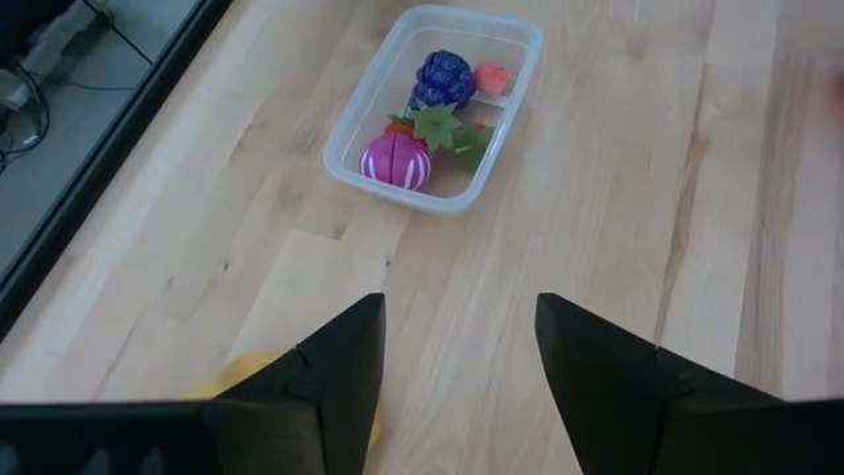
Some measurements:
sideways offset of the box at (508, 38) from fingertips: 2.2 inches to the right
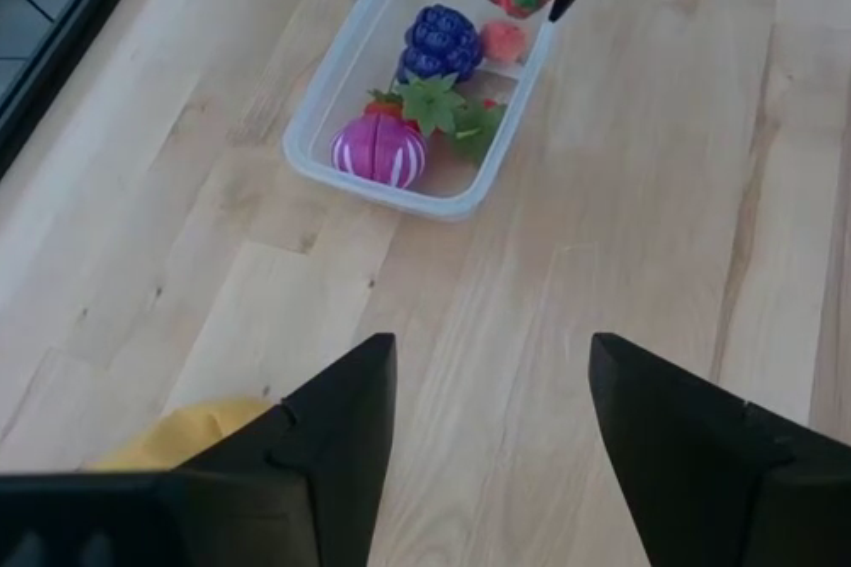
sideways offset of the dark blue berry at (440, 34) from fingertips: 0.6 inches to the left
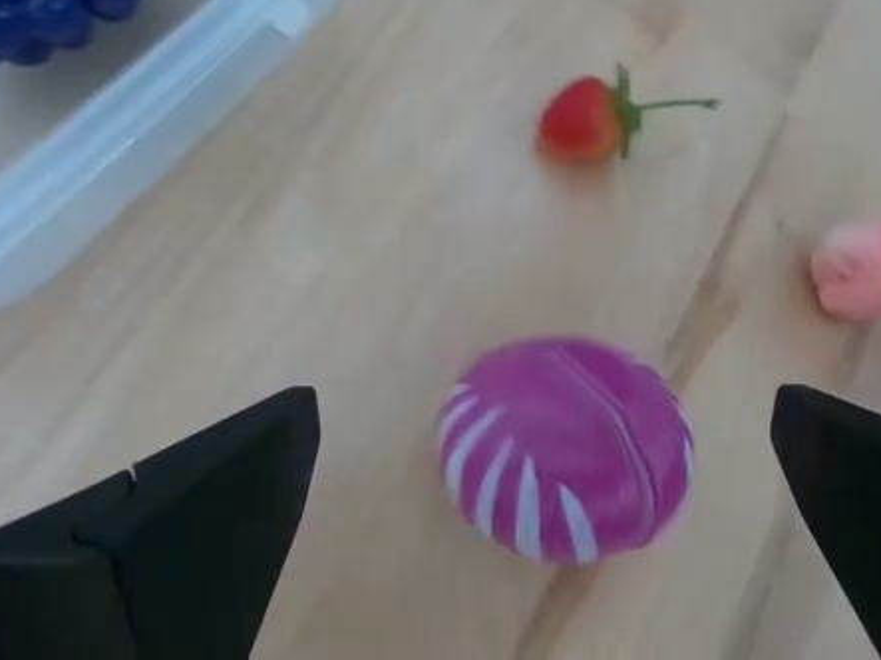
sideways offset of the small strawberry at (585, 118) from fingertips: 0.6 inches to the right
